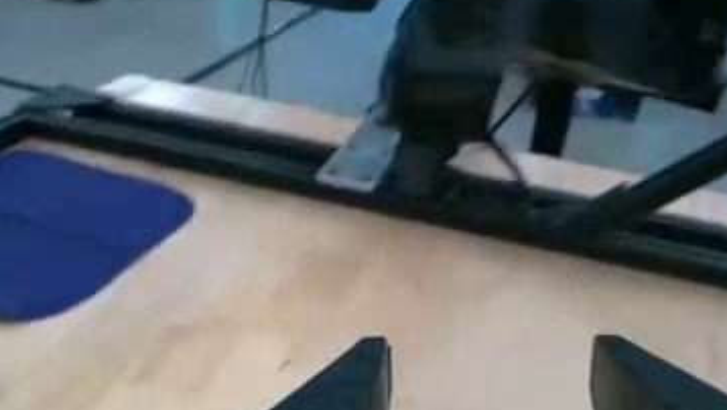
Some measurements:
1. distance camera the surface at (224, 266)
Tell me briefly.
Looks like 0.473 m.
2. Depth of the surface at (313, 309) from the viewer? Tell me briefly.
The surface at (313, 309) sits about 0.437 m away.
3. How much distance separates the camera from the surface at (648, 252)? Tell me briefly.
Depth: 0.492 m.
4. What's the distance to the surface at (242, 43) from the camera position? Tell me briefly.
3.708 m.
